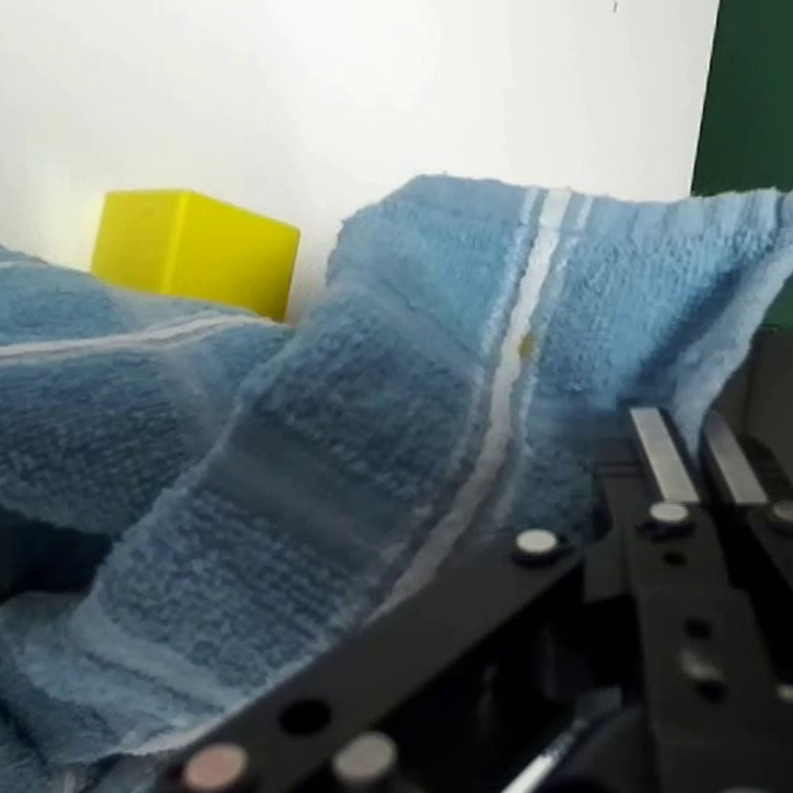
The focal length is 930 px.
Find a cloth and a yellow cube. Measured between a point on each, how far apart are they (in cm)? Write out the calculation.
Cloth: pixel (343, 455), depth ~ 17.0 cm
Yellow cube: pixel (193, 251), depth ~ 29.5 cm
Offset in the image plane ~ 8.5 cm
Depth offset = 29.5 - 17.0 = 12.5 cm
Distance = sqrt(offset in the image plane**2 + depth offset**2) = sqrt(8.5**2 + 12.5**2) = 15.1 cm
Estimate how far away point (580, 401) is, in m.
0.171
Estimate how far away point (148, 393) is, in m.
0.183
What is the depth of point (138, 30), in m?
0.328
